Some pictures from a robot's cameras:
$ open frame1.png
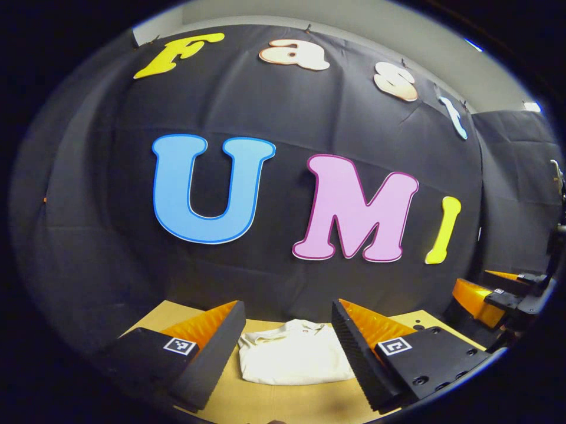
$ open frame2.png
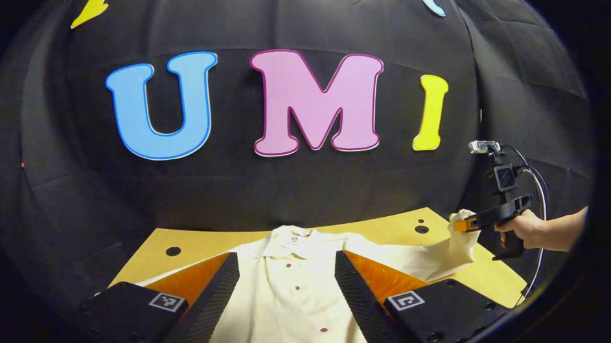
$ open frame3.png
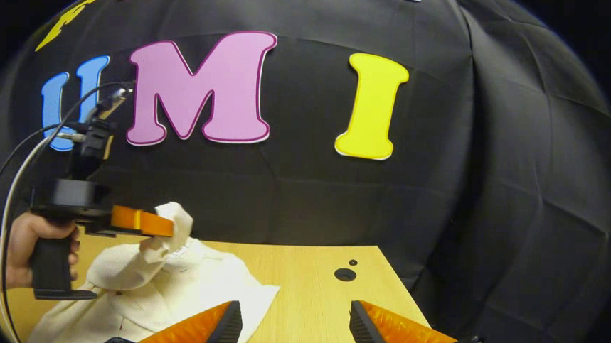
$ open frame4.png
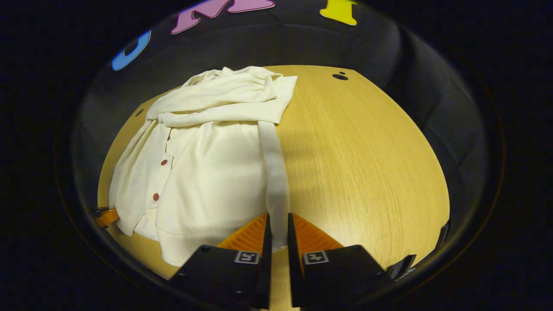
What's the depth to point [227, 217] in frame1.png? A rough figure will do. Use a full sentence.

The estimated depth of point [227, 217] in frame1.png from the camera is 48 cm.

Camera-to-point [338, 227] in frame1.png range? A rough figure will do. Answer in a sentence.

The distance from the camera to point [338, 227] in frame1.png comes out to 50 cm.

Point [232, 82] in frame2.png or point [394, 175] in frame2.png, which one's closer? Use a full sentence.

Between point [232, 82] in frame2.png and point [394, 175] in frame2.png, the nearer to the camera turns out to be point [232, 82] in frame2.png.

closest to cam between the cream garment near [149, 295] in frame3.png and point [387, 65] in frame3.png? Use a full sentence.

Comparing how far the cream garment near [149, 295] in frame3.png and point [387, 65] in frame3.png are from the camera, the nearer is the cream garment near [149, 295] in frame3.png.

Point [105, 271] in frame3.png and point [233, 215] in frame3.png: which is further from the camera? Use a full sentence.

Of point [105, 271] in frame3.png and point [233, 215] in frame3.png, the more distant from the viewpoint is point [233, 215] in frame3.png.

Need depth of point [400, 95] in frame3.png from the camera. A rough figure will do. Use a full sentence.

The distance between the lens and point [400, 95] in frame3.png is 53 cm.

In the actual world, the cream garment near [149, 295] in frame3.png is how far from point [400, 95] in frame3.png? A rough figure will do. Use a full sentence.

Taking depth into account, the cream garment near [149, 295] in frame3.png and point [400, 95] in frame3.png are 77 cm apart.

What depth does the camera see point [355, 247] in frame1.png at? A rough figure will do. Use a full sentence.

The picture puts point [355, 247] in frame1.png at a depth of 51 cm.

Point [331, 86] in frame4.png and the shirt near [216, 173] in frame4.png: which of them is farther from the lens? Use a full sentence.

Out of point [331, 86] in frame4.png and the shirt near [216, 173] in frame4.png, the one further from the camera is point [331, 86] in frame4.png.

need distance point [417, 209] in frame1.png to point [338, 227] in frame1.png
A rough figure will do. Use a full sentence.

The segment joining point [417, 209] in frame1.png and point [338, 227] in frame1.png has a length of 30 cm.

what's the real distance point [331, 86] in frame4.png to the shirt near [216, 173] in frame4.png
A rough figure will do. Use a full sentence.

Going straight from point [331, 86] in frame4.png to the shirt near [216, 173] in frame4.png covers 36 cm.

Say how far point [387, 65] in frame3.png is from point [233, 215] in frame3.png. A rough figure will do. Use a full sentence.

The estimated distance from point [233, 215] in frame3.png to point [387, 65] in frame3.png is 61 cm.

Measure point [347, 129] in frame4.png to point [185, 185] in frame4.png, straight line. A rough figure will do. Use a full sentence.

Between point [347, 129] in frame4.png and point [185, 185] in frame4.png, the distance is 28 cm.

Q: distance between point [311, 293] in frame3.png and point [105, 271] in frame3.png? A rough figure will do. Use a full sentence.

Between point [311, 293] in frame3.png and point [105, 271] in frame3.png, the distance is 47 cm.

